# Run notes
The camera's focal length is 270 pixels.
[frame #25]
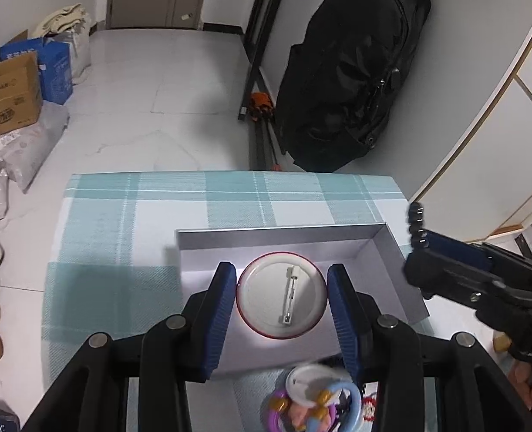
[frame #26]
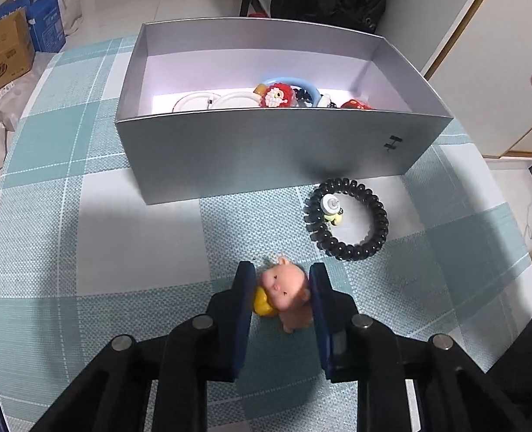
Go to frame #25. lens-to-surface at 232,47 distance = 172 cm.
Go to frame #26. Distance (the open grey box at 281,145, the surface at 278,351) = 10 cm.
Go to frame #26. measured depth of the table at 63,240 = 12 cm.
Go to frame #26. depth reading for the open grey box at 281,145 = 12 cm.
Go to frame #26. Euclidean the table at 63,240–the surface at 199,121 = 10 cm.
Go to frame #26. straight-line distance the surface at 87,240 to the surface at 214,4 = 155 cm.
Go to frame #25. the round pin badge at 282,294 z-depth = 12 cm.
